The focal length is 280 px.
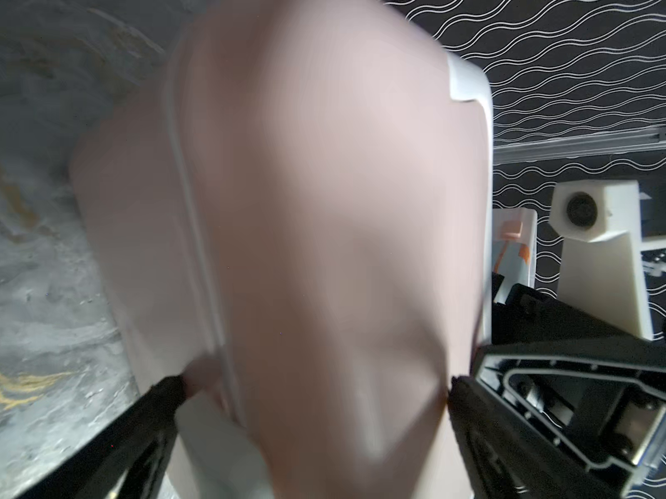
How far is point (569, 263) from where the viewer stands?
204 millimetres

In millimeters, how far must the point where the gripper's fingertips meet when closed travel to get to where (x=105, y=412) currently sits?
132

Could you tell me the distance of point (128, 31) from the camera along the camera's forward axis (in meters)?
0.140

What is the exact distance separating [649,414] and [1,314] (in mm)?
299

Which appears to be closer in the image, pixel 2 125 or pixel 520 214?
pixel 2 125

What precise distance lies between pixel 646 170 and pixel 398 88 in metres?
0.862

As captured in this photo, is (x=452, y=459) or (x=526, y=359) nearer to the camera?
(x=452, y=459)

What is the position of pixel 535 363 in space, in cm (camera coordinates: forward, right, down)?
(15.3, 10.5, 5.5)

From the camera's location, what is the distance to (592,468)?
152 mm

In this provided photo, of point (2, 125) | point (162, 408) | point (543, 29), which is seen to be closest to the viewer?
point (162, 408)

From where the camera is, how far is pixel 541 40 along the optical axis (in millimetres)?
423

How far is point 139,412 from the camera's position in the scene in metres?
0.076

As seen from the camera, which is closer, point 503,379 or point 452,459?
point 452,459

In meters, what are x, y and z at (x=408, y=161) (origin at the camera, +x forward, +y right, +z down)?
(0.074, 0.020, -0.022)

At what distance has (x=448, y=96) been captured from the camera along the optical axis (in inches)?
3.49

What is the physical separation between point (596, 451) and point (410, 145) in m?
0.184

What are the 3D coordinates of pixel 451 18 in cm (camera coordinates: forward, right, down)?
(39.6, 17.0, -31.2)

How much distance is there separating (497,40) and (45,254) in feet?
1.898

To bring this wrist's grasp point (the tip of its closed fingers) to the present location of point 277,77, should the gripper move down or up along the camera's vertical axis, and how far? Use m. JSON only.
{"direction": "up", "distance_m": 0.077}

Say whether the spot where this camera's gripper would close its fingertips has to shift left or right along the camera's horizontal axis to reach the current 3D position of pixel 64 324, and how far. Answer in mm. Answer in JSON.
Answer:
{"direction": "left", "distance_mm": 125}

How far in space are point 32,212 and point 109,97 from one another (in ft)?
0.208

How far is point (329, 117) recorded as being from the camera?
0.058 metres

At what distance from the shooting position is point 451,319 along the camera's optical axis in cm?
11.2

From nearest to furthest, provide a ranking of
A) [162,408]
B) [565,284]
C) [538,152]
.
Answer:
[162,408] → [565,284] → [538,152]

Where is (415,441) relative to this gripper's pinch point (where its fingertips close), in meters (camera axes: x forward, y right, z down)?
(-0.004, 0.031, 0.011)

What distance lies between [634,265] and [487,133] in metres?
0.136

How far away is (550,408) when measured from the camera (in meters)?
0.161
